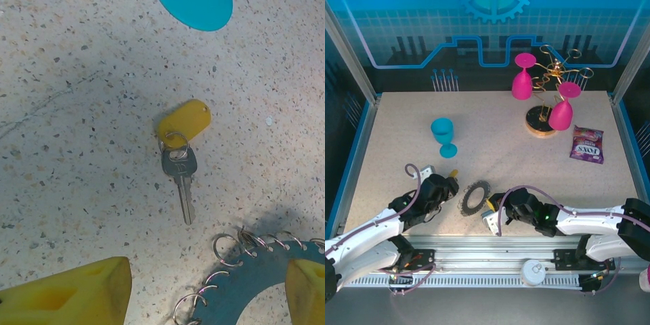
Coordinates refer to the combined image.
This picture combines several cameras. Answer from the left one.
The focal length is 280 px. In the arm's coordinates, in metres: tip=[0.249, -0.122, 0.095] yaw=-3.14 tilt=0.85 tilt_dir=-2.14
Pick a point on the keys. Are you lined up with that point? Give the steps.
Keys: at (178, 162)
Going straight down, the gripper lands at: (132, 254)
Error right in the image: about 0.027 m
Error up in the image: about 0.059 m
Image right, in the arm's axes = (cos(yaw), sin(yaw)) = (cos(-3.14), sin(-3.14)) = (-1.000, -0.002)
Image up, in the arm's axes = (-sin(yaw), cos(yaw)) = (0.002, -1.000)
Move = error right * image right + error up * image up = 0.027 * (-1.000, -0.002) + 0.059 * (0.002, -1.000) = (-0.027, -0.059) m
New position = tip + move = (0.249, -0.122) + (-0.027, -0.059) = (0.222, -0.181) m
Length of the move = sqrt((-0.027)^2 + (-0.059)^2) = 0.065 m
Lined up (within 0.02 m)? 0.065 >= 0.02, so no
